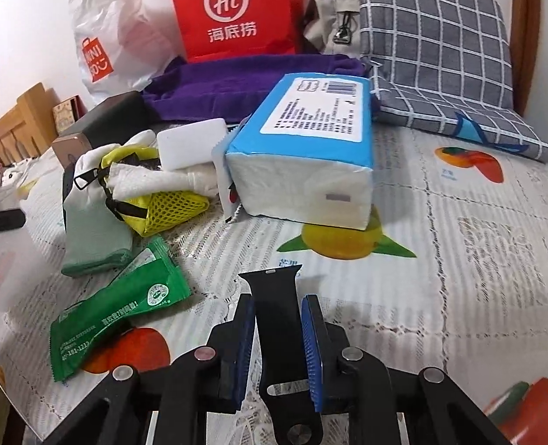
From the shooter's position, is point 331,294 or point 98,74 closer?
point 331,294

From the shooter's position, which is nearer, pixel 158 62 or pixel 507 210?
pixel 507 210

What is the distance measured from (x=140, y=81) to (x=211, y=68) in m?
0.155

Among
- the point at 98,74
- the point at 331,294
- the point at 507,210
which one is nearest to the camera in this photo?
the point at 331,294

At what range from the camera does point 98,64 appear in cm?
39.8

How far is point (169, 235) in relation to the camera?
7.50 inches

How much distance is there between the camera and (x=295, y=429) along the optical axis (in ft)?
0.300

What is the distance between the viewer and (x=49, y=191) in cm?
28.3

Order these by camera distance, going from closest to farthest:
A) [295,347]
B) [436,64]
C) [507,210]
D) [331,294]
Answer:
[295,347] → [331,294] → [507,210] → [436,64]

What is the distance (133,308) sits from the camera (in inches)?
5.75

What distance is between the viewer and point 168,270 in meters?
0.162

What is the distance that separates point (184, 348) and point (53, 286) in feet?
0.486

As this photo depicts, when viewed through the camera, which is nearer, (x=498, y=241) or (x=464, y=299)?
(x=464, y=299)

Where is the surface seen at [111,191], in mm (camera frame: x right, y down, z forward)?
(-117, -24, 169)

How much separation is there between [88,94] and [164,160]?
0.858 metres

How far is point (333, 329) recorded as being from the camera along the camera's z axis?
3.46 inches

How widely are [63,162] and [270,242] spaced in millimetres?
304

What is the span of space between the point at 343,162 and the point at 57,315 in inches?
9.12

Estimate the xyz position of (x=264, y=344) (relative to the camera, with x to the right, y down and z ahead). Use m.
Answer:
(-0.004, 0.053, 0.110)

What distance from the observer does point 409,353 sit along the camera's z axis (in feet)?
0.377

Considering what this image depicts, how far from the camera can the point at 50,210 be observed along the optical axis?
246 mm

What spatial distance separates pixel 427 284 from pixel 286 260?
0.089 m

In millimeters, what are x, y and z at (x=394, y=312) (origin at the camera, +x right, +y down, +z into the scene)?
(66, 49, 132)
